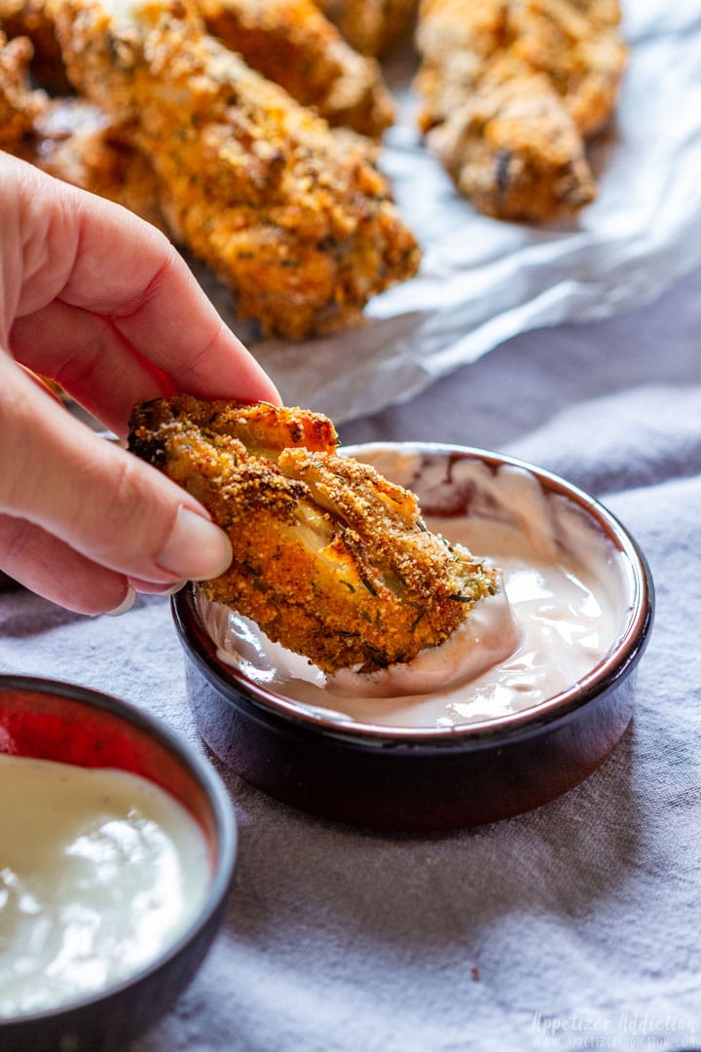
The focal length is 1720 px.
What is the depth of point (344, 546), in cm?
35.9
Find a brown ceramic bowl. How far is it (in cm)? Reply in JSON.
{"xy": [430, 755], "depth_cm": 33.9}
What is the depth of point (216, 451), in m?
0.36
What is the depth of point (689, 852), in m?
0.36
